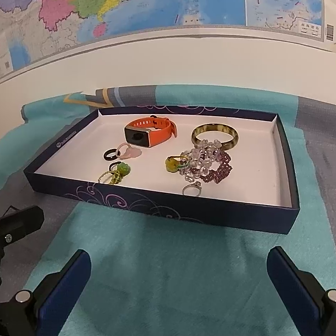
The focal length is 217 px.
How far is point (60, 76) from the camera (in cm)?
41.6
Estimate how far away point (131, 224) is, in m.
0.19
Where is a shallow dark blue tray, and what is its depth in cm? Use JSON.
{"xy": [162, 210], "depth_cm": 18.4}
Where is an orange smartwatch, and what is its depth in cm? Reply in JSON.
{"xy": [150, 132], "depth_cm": 26.4}
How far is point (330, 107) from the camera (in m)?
0.29
